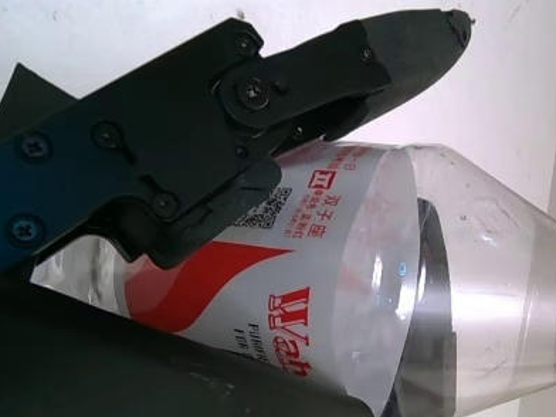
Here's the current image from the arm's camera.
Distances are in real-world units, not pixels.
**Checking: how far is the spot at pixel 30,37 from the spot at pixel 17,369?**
14.3 cm.

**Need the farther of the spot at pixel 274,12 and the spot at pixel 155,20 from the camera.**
The spot at pixel 274,12.

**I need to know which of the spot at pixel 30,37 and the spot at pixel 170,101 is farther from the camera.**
The spot at pixel 30,37.

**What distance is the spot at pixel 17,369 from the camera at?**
5.4 cm.

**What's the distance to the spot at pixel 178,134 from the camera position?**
8.1 cm.

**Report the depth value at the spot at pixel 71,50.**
18.3 cm.

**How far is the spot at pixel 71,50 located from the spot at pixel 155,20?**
3.6 cm.

